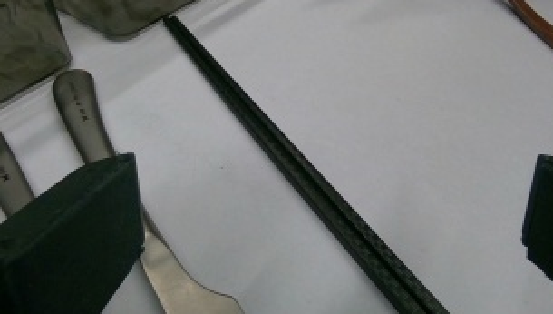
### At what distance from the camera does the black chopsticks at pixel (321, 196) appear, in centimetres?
16.6

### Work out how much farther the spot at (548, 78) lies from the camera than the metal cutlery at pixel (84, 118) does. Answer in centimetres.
6.3

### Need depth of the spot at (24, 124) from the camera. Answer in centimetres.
17.9

